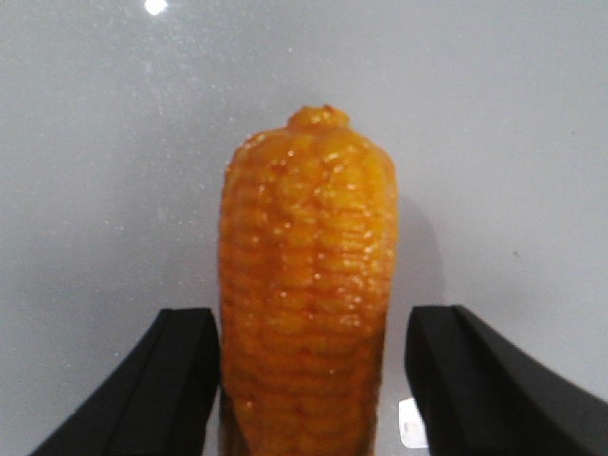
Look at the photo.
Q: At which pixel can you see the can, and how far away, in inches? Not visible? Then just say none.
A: none
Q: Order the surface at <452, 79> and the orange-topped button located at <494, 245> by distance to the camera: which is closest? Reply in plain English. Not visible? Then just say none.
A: none
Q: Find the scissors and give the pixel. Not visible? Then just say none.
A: none
